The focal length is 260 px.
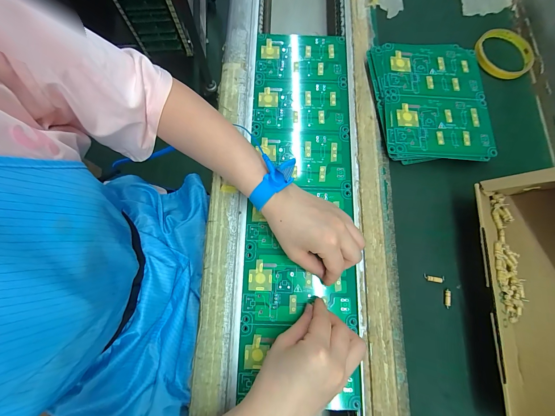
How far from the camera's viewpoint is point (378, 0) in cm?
41.6

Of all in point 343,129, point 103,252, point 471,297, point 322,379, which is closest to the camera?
point 322,379

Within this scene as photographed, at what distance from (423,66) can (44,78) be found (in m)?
0.428

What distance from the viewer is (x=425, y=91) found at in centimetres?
35.2

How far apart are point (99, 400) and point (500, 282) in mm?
555

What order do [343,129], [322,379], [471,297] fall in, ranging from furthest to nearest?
[343,129], [471,297], [322,379]

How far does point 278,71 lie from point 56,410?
1.911 ft

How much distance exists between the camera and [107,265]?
10.46 inches

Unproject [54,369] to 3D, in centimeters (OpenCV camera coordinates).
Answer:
(-17.7, 12.8, 20.6)

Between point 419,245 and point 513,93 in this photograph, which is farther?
point 513,93

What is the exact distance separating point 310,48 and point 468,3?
0.897 feet

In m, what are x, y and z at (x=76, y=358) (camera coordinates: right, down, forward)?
(-0.178, 0.134, 0.231)

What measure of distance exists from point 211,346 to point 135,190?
30.4cm

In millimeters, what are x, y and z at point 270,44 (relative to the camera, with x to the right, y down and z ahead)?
(-11, -255, 405)

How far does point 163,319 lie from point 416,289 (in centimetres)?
38.4

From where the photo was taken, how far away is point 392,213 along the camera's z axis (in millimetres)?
328

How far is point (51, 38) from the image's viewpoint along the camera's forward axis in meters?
0.204

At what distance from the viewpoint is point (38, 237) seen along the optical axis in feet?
0.626

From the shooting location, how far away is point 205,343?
29.0 cm

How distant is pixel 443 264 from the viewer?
1.037ft

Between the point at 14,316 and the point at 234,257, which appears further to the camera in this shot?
the point at 234,257

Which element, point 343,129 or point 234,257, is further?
point 343,129

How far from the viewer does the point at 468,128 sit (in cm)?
34.2
